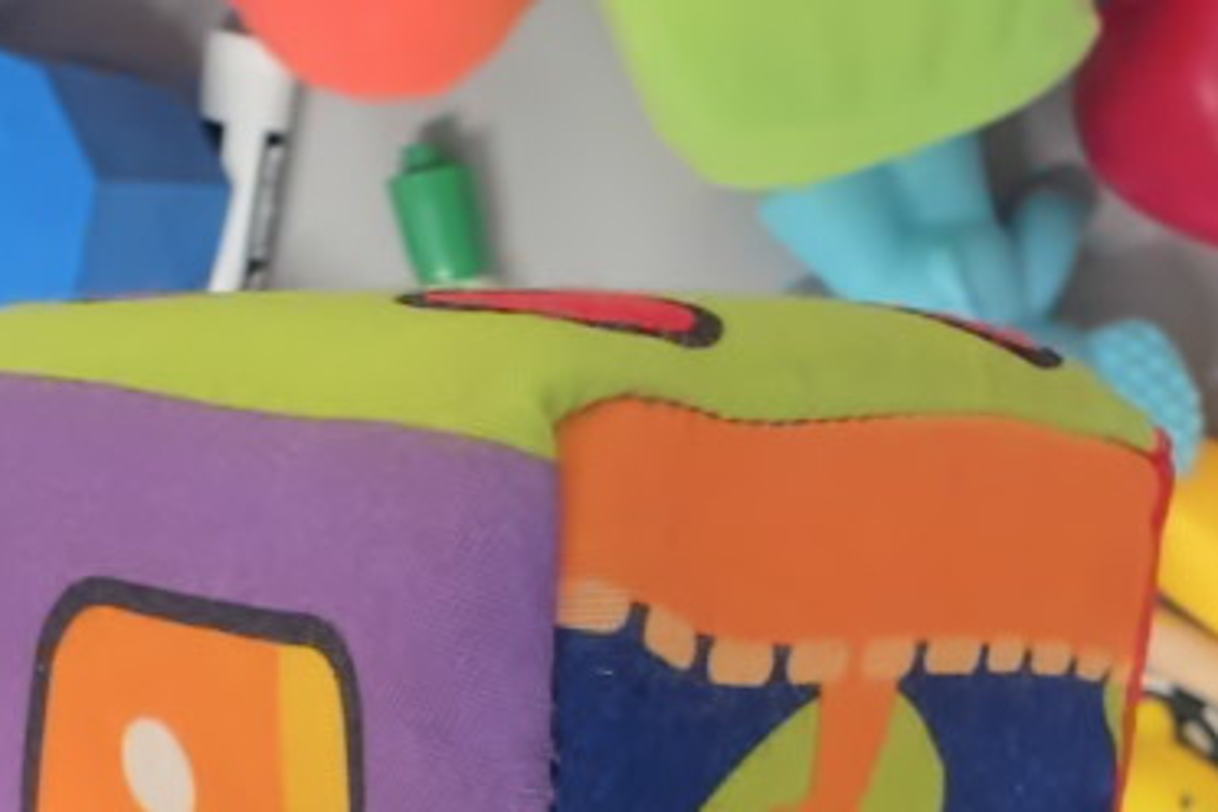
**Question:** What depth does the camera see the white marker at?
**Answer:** 13.2 inches.

